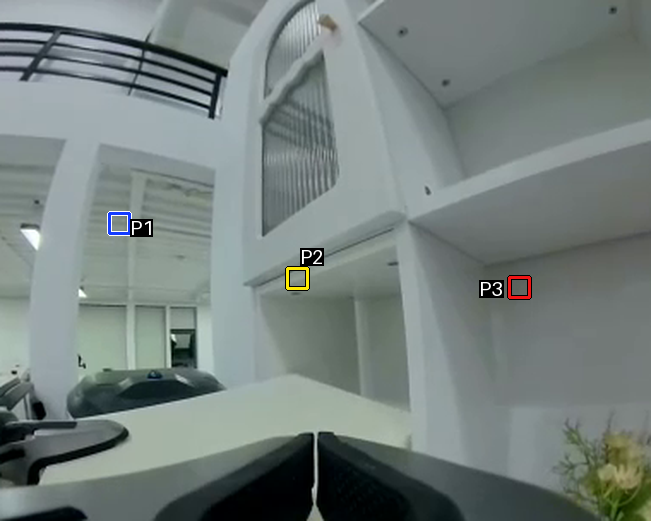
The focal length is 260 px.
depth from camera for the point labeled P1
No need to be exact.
217 cm
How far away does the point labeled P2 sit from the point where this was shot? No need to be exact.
32 cm
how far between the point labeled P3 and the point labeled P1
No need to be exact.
298 cm
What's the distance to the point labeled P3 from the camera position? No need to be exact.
32 cm
